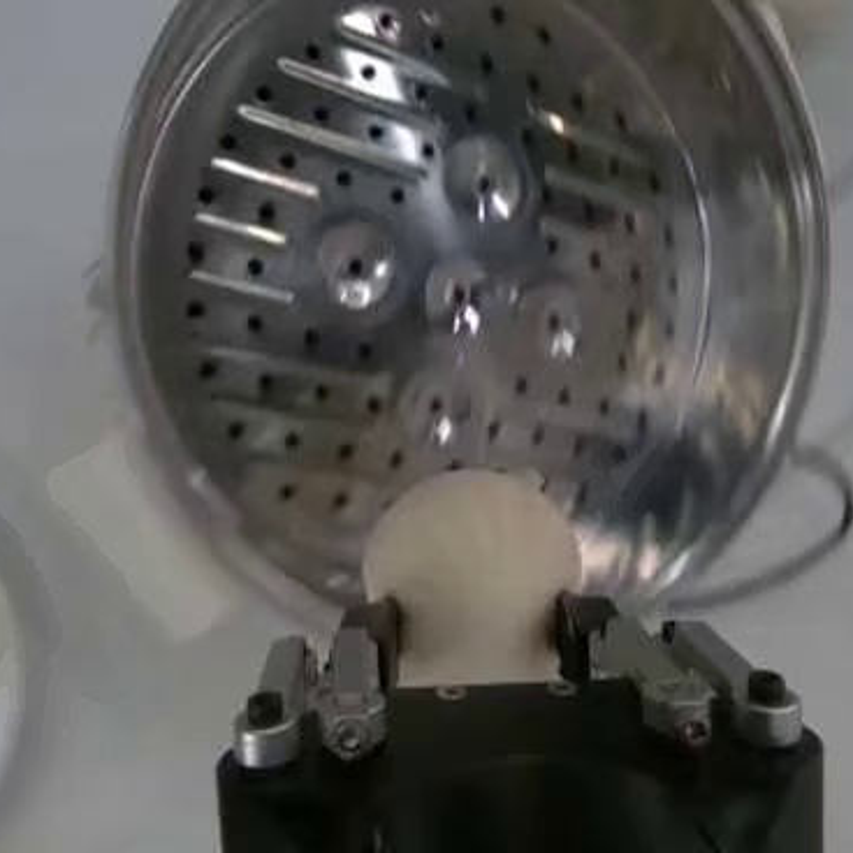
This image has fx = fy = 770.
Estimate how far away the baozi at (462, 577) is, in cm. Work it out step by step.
True size ≈ 6.3 cm
Edge pixels: (365, 577), (578, 577)
Size in the image = 578 - 365 = 213 px
Depth = focal length * true size / size in the image = 770 * 6.3 / 213 = 22.8 cm
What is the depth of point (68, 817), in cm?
48.8
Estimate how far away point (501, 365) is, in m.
0.364
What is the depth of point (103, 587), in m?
0.473
